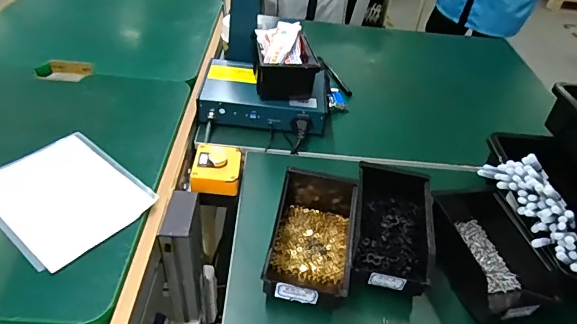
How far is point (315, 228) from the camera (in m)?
0.525
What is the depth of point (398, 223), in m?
0.539
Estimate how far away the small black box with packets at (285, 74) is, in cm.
77.1
